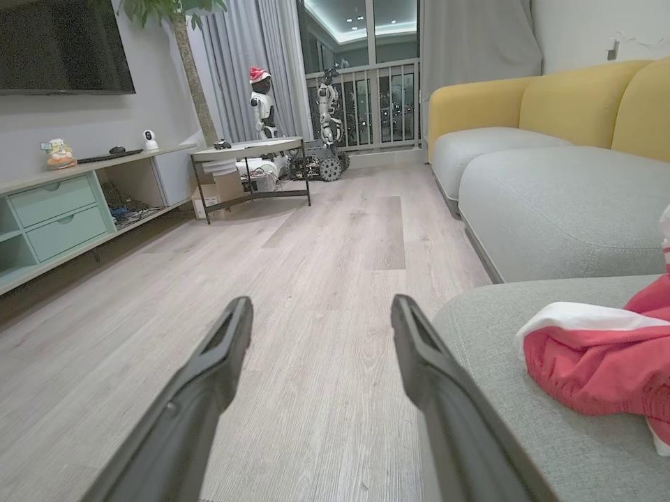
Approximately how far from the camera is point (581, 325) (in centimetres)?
28.9

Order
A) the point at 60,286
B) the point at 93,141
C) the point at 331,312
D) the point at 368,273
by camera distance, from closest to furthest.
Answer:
the point at 331,312 → the point at 368,273 → the point at 60,286 → the point at 93,141

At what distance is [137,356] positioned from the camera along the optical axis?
1.017 m

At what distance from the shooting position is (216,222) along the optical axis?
229.3 cm

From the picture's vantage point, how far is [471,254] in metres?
1.402

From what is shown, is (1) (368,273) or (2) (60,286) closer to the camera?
(1) (368,273)

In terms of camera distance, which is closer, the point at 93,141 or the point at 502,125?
the point at 93,141

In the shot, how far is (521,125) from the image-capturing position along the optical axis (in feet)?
7.969

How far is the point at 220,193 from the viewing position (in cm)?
229.6

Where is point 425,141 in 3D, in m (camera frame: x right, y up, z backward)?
(0.911, 1.103, -3.561)

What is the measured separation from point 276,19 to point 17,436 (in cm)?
364.4

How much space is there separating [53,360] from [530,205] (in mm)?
1463

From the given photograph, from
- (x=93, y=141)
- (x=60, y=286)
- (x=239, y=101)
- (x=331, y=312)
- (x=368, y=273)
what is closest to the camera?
(x=331, y=312)

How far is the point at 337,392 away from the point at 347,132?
3.418 meters

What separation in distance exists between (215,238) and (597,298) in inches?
72.61

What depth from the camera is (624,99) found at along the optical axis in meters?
1.377

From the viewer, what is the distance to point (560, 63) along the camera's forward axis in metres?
2.496

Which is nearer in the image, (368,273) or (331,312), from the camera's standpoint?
(331,312)

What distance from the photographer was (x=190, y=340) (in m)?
1.065

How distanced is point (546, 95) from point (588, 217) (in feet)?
5.500

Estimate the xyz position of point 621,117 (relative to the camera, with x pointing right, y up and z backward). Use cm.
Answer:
(113.6, 53.1, -139.8)

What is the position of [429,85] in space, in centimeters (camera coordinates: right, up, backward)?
(88.0, 154.6, -327.6)

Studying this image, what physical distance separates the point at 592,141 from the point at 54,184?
2.342 m
